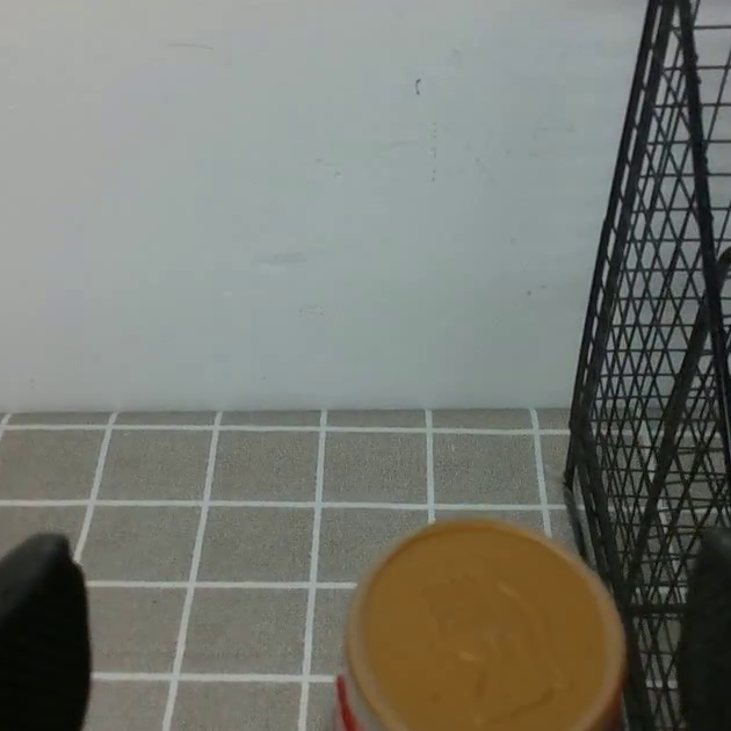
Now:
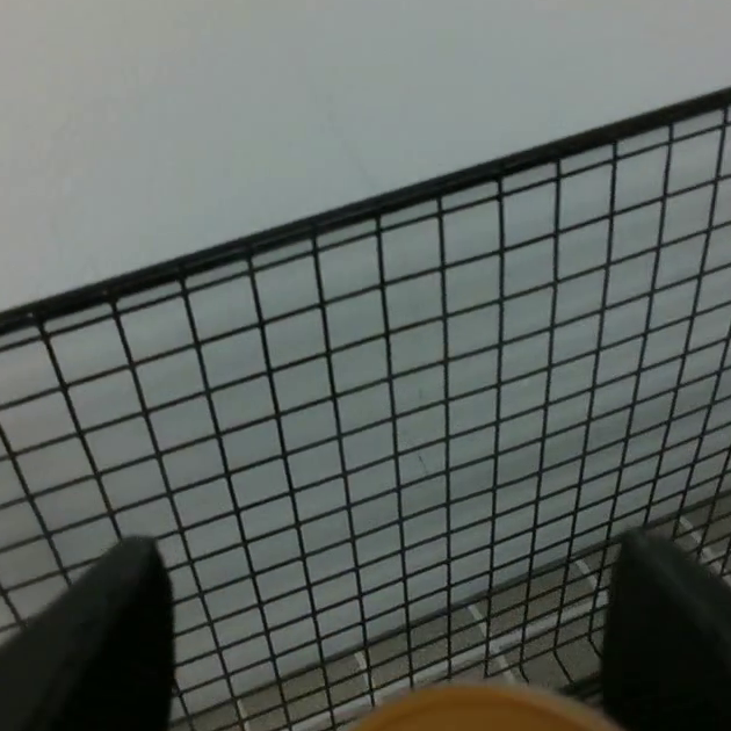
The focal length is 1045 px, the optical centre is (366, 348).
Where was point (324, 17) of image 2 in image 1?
out of view
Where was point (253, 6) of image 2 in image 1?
out of view
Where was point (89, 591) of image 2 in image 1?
on the gripper
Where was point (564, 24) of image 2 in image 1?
out of view
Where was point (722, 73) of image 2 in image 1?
out of view
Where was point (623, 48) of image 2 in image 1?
out of view
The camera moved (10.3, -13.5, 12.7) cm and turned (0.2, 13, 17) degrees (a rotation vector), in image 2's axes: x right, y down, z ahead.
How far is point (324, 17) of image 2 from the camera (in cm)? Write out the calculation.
Same point in image 1: out of view, so can't triangulate
Depth by eye ~ 44.7 cm
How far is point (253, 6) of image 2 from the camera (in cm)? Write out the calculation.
Same point in image 1: out of view, so can't triangulate
Depth by eye ~ 43.4 cm
